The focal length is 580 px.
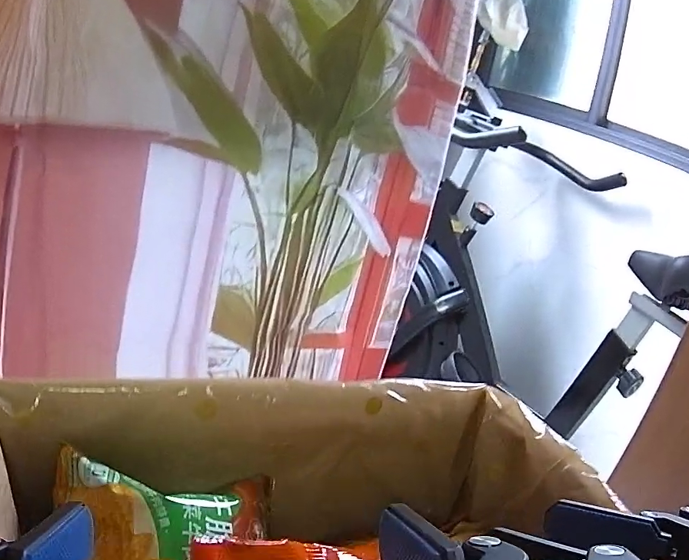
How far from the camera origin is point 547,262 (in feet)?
4.612

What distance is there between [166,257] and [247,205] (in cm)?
8.7

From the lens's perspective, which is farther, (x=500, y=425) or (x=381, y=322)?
(x=381, y=322)

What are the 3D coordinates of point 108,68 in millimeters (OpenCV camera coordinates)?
(-155, -154, 359)

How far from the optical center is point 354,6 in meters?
0.496

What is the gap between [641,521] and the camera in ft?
0.753

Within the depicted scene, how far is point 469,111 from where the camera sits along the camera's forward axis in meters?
1.280

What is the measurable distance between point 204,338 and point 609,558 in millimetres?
467

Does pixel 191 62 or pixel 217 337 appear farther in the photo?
pixel 217 337

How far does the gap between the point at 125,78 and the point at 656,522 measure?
0.418 m

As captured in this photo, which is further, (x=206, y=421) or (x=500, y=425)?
(x=500, y=425)

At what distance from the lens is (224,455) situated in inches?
10.51

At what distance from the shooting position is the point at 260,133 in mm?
480

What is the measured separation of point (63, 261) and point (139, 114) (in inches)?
4.86

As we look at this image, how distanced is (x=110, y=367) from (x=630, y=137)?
1.360m

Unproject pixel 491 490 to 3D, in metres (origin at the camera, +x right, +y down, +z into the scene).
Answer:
(0.088, 0.116, 0.308)

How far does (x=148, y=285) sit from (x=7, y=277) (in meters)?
0.122

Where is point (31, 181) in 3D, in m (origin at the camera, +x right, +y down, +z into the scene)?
(-0.208, -0.074, 0.348)

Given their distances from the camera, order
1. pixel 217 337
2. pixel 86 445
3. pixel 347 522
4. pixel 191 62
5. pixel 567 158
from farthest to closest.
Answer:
1. pixel 567 158
2. pixel 217 337
3. pixel 191 62
4. pixel 347 522
5. pixel 86 445

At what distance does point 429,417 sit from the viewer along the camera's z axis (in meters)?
0.318

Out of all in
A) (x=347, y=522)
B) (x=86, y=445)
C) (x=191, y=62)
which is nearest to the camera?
(x=86, y=445)

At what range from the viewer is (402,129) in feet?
1.978

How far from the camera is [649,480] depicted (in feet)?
1.842
